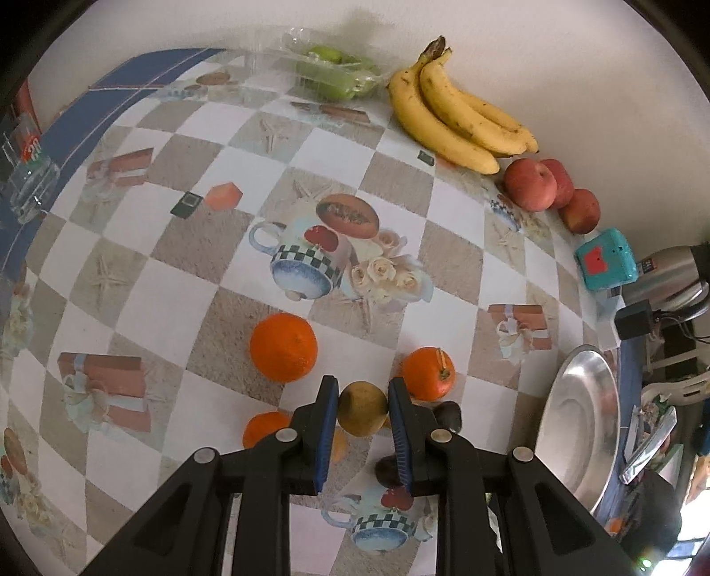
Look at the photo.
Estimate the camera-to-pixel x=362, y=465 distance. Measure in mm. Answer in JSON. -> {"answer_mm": 162}
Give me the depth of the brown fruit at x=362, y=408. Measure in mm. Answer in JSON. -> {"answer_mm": 110}
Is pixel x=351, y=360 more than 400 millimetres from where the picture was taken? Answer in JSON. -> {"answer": false}
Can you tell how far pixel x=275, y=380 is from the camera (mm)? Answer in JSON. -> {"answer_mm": 147}
